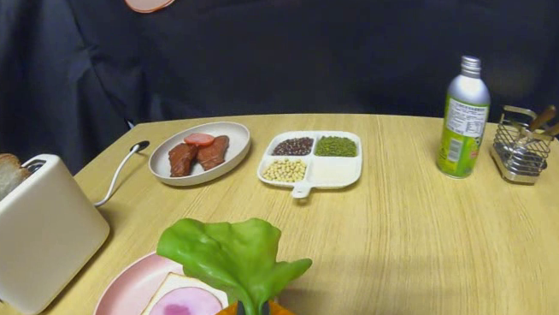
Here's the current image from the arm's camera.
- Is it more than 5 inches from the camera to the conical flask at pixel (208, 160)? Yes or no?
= no conical flask visible
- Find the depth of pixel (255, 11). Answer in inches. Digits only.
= 23.6
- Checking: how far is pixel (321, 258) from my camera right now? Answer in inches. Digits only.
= 11.1
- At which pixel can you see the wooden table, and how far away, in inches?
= (451, 257), 9.7 inches
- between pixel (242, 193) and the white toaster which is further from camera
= pixel (242, 193)
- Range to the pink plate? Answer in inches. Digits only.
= 8.8
